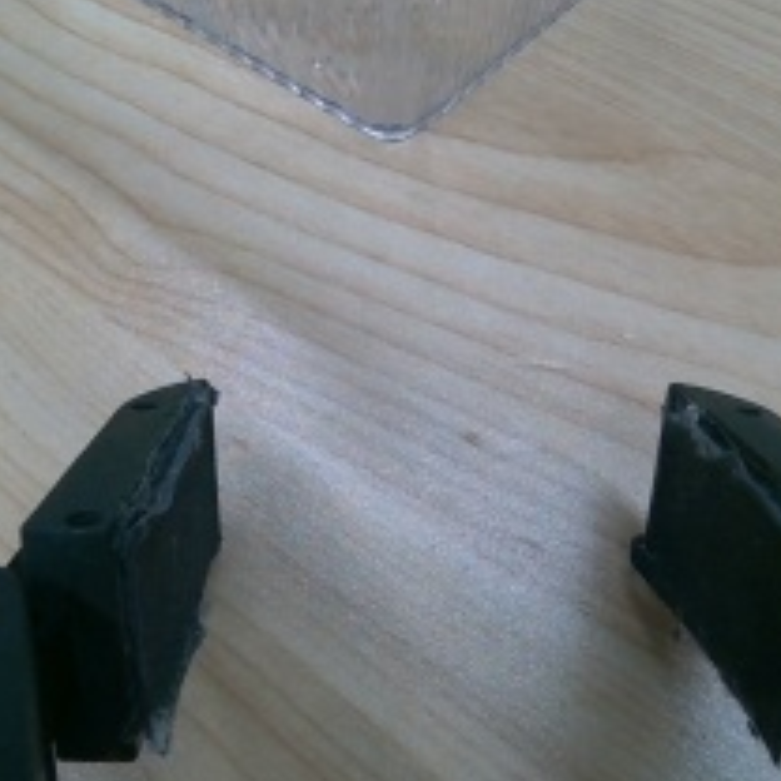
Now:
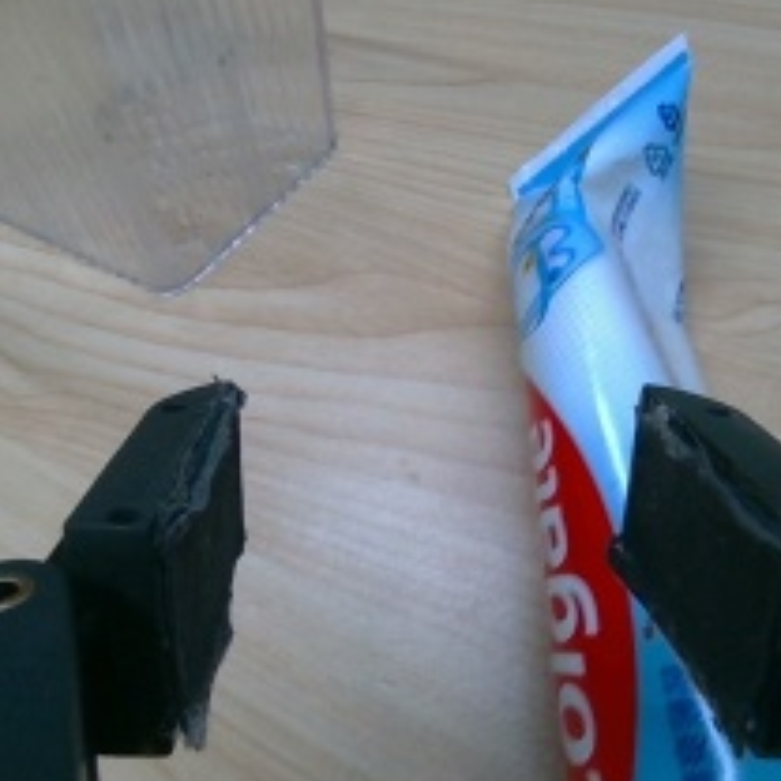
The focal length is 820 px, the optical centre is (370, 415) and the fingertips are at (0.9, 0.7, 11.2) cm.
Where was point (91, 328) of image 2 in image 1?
[262, 171]
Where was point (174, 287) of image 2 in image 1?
[393, 126]
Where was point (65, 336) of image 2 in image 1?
[219, 176]
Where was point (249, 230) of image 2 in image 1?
[505, 59]
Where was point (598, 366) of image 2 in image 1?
out of view
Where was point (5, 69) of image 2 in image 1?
out of view
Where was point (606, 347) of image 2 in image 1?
out of view
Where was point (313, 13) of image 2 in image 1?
out of view
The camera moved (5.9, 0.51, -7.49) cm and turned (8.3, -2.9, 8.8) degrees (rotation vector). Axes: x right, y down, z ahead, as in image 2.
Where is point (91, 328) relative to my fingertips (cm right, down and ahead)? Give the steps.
Match in image 1: (262, 171)
Lens distortion: small
With the camera's turn undone = (262, 171) rotated by (-8.3, 2.9, -8.8) degrees = (281, 312)
Shift in x = 281 - 91 = 190 px
Pixels from centre = 281 - 370 = -89 px
Depth = (focal length * move right - pixels from centre * move ahead) / shift = (820 * 5.9 - (-89) * (-7.49)) / 190 = (4838 - 666.61) / 190 = 4171.39 / 190 = 22.0 cm
Right of the camera = (x - centre x) * depth / focal length = (91 - 370) * 22.0 / 820 = -7.5 cm
Down from the camera = (y - centre y) * depth / focal length = (328 - 415) * 22.0 / 820 = -2.3 cm
Offset = (right, down, depth) - fingertips = (-7.5, -2.3, 22.0) - (0.9, 0.7, 11.2) = (-8.4, -3.0, 10.8) cm
Between the fingers? no
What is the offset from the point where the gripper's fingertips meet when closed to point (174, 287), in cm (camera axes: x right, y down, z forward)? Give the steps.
Match in image 1: (393, 126)
Lens distortion: small
With the camera's turn undone = (393, 126) rotated by (-8.3, 2.9, -8.8) degrees = (399, 250)
Shift in x = 399 - 174 = 225 px
Pixels from centre = 399 - 370 = 29 px
Depth = (focal length * move right - pixels from centre * move ahead) / shift = (820 * 5.9 - 29 * (-7.49)) / 225 = (4838 - (-217.21)) / 225 = 5055.21 / 225 = 22.5 cm
Right of the camera = (x - centre x) * depth / focal length = (174 - 370) * 22.5 / 820 = -5.4 cm
Down from the camera = (y - centre y) * depth / focal length = (287 - 415) * 22.5 / 820 = -3.5 cm
Offset = (right, down, depth) - fingertips = (-5.4, -3.5, 22.5) - (0.9, 0.7, 11.2) = (-6.3, -4.2, 11.3) cm
Between the fingers? no
